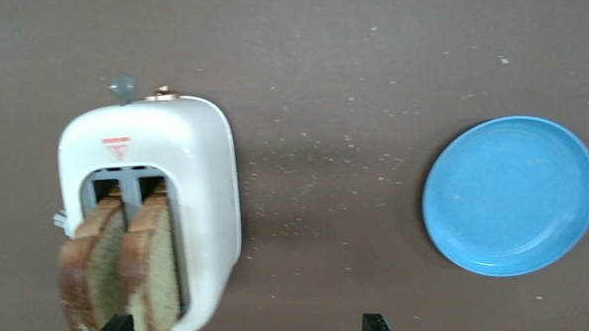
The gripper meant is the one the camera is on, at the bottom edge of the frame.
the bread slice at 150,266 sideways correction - Left: 0.080 meters.
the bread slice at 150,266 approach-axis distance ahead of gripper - 0.117 meters.
